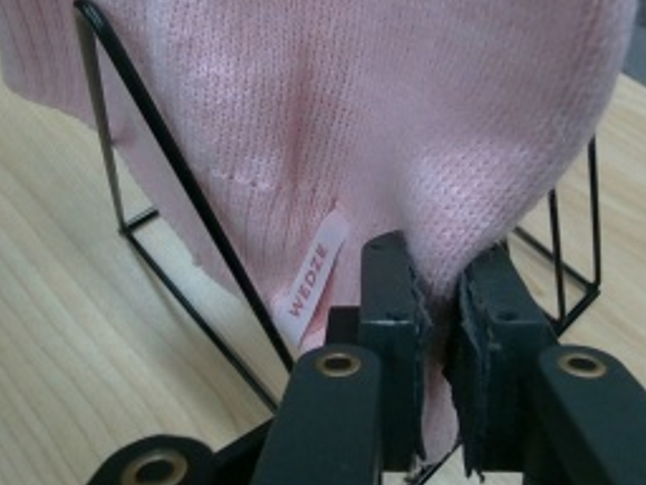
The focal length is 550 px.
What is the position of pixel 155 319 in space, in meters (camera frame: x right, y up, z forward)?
(-0.078, -0.036, 0.268)

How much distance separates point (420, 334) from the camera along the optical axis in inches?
3.20

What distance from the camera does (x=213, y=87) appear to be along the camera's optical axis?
12.9 centimetres

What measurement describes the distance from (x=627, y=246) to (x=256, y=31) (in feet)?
0.810

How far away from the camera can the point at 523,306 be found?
0.078 meters

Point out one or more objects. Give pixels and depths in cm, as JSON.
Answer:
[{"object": "small woven label", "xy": [311, 279], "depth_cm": 15.6}]

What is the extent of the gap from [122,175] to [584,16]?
28.4 centimetres

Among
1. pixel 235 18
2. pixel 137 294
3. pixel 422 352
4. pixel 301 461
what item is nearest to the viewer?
pixel 301 461

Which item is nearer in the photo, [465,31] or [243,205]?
[465,31]

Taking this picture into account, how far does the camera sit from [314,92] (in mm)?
129

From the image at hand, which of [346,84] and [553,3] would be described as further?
[346,84]

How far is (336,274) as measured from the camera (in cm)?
14.5

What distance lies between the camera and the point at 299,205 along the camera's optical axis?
0.151m

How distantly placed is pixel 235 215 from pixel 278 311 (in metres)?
0.033

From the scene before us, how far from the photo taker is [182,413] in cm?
24.3

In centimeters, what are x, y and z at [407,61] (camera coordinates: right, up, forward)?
(1.6, 3.3, 9.9)

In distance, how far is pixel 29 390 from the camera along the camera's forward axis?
9.89 inches

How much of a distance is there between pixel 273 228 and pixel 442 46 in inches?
3.15
